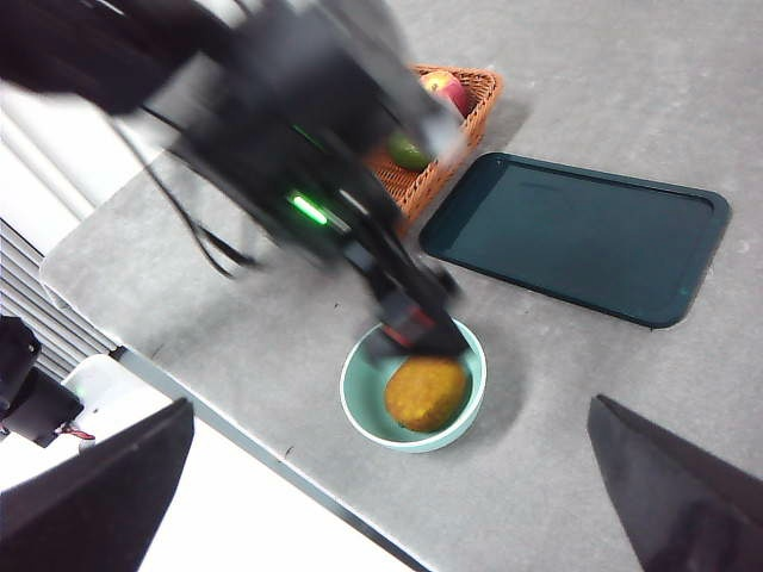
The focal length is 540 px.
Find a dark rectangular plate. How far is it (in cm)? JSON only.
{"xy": [572, 232], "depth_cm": 53.3}
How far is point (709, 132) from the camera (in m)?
0.57
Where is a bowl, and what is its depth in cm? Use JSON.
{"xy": [359, 406], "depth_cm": 43.6}
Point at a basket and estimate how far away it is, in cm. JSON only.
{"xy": [483, 88], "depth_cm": 64.0}
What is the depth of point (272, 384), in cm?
52.9
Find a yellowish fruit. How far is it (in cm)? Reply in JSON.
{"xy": [423, 395], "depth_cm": 42.5}
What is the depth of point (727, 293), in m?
0.45
